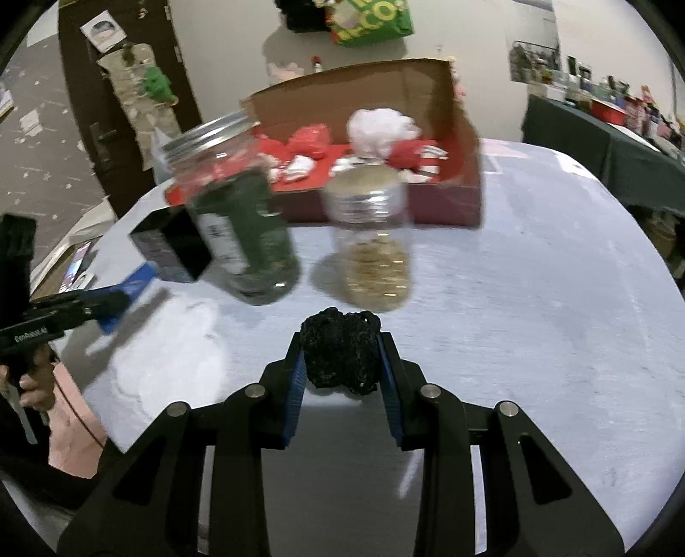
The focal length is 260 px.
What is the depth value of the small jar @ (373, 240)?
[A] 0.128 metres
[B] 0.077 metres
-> A
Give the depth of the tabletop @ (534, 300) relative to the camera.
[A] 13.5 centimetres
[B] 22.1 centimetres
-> A
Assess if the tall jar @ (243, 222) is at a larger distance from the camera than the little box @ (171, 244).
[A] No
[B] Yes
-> A
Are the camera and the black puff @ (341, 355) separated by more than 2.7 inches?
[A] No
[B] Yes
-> B
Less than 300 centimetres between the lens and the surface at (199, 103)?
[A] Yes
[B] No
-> A
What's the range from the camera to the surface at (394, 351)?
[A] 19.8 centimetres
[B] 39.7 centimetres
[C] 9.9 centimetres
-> C
